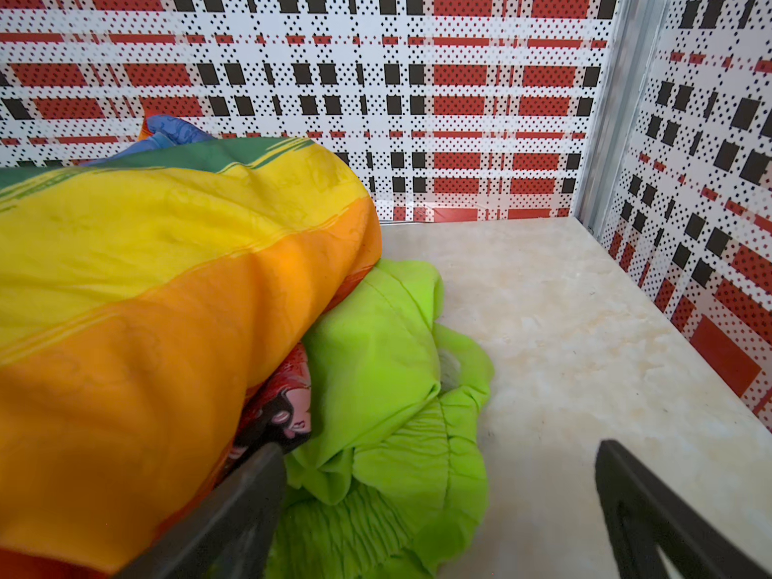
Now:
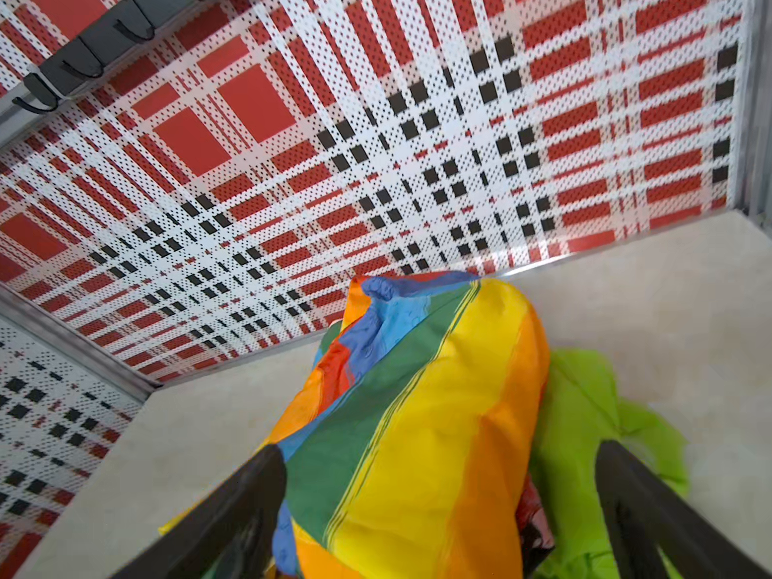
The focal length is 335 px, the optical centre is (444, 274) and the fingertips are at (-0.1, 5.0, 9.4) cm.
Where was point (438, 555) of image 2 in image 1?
[42, 330]
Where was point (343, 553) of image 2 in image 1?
out of view
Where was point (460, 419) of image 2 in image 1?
[212, 229]
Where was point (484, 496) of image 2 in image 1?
[199, 307]
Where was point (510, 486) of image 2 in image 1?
[260, 330]
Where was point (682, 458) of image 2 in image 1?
[489, 377]
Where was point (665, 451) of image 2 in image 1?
[474, 370]
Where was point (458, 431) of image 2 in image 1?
[201, 238]
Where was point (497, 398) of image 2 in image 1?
[286, 234]
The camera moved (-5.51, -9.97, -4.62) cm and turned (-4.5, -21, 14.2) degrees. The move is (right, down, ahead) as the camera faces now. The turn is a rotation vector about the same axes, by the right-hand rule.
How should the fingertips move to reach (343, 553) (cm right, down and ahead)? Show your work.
Match in image 1: out of view, so can't triangulate
Estimated depth ≈ 16.5 cm
Right of the camera ≈ -5.0 cm
Down from the camera ≈ 12.9 cm
From the fingertips = (right, down, depth) - fingertips = (-5.0, 12.9, 16.5) - (-0.1, 5.0, 9.4) = (-4.9, 7.9, 7.1) cm
Between the fingers? no
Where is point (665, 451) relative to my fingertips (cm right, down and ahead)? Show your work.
Match in image 1: (474, 370)
Lens distortion: small
With the camera's turn undone = (474, 370) rotated by (4.5, 21, -14.2) degrees = (628, 324)
Parallax in y = 324 - 451 = -127 px
Pixels from centre = 324 - 274 = 50 px
Depth = (focal length * move down - pixels from centre * move ahead) / parallax = (335 * (-9.97) - 50 * (-4.62)) / (-127) = (-3339.95 - (-231)) / (-127) = -3108.95 / (-127) = 24.5 cm
Right of the camera ≈ 16.2 cm
Down from the camera ≈ 12.2 cm
From the fingertips = (right, down, depth) - fingertips = (16.2, 12.2, 24.5) - (-0.1, 5.0, 9.4) = (16.3, 7.2, 15.1) cm
Between the fingers? no
